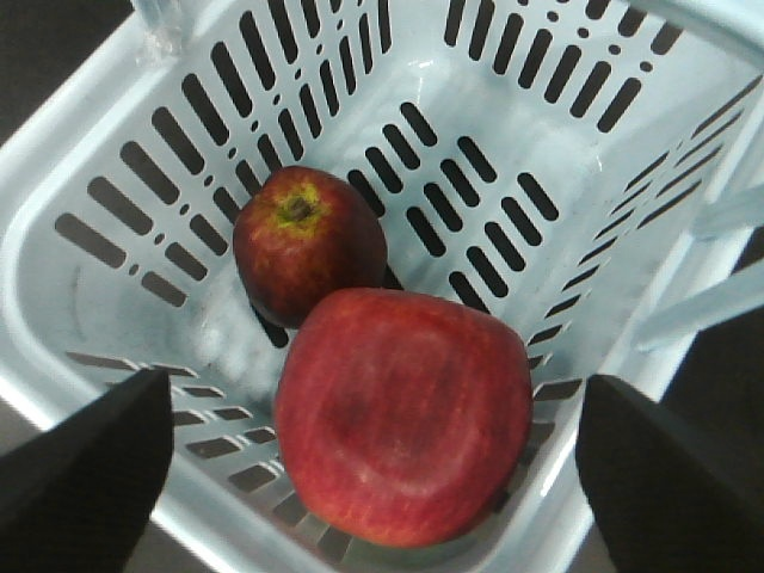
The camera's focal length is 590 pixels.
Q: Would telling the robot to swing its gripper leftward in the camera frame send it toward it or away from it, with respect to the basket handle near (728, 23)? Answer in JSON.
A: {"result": "away from it"}
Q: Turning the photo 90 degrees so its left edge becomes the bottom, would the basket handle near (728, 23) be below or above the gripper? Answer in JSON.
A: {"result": "above"}
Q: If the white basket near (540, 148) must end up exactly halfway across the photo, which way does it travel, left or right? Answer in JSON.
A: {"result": "left"}
